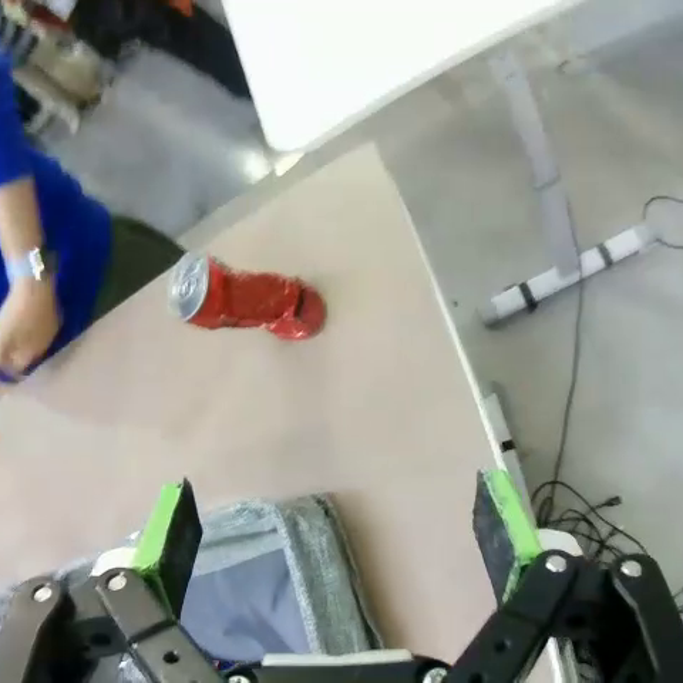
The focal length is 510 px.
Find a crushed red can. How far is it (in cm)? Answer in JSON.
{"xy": [214, 295], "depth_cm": 34.5}
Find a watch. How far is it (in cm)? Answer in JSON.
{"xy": [37, 263], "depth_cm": 53.5}
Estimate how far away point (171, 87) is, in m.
2.371
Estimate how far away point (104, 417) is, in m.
0.554
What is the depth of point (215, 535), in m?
0.344
